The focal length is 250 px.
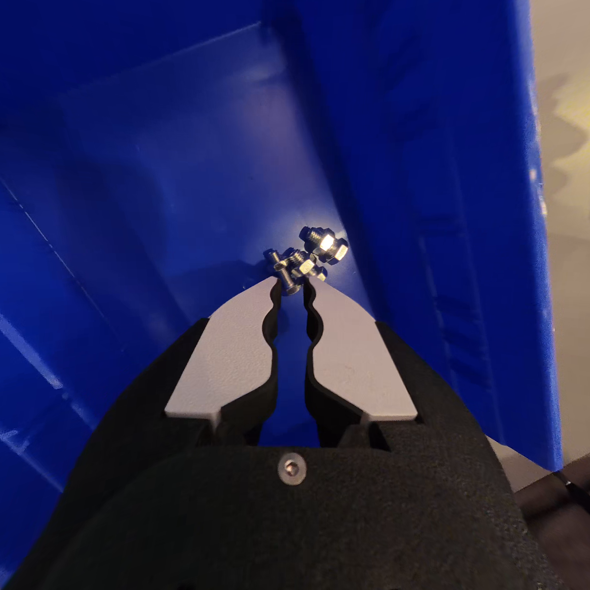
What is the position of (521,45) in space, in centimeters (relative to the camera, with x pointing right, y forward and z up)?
(6.3, 6.9, 6.9)

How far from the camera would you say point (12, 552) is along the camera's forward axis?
8.2 cm

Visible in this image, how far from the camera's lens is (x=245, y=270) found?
0.169m

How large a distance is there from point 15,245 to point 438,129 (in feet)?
0.662

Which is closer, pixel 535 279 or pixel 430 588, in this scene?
pixel 430 588

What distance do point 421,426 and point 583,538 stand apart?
0.466 meters

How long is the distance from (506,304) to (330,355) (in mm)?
86

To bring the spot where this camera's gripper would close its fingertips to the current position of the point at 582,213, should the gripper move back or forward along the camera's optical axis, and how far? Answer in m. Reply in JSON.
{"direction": "forward", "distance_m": 0.072}

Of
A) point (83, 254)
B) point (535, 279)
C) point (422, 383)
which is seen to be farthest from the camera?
point (83, 254)

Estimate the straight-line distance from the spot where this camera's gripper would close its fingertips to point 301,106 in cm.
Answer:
10.7

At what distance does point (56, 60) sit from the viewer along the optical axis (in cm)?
10.7

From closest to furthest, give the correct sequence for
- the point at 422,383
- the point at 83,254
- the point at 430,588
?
the point at 430,588 < the point at 422,383 < the point at 83,254

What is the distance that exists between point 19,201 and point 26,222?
12 millimetres

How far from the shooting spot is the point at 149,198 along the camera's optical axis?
147 millimetres

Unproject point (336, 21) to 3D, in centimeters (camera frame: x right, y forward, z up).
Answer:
(2.0, 11.6, 12.9)

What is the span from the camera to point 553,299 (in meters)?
0.235

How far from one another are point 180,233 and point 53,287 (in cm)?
7.1

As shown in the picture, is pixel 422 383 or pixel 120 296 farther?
pixel 120 296

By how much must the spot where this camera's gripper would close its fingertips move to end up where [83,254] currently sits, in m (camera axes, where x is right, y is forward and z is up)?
(-0.125, 0.003, 0.016)

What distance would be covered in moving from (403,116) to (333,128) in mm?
59

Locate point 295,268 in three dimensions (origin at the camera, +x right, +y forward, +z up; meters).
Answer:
(0.000, 0.135, 0.014)

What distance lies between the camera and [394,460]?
5.1 centimetres

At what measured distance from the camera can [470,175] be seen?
3.78 inches

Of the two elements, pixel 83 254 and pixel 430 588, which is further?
pixel 83 254

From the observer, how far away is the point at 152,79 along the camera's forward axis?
133mm

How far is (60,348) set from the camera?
0.401 feet

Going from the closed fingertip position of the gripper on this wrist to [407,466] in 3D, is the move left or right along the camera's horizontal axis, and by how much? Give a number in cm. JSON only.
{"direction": "right", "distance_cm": 2.3}
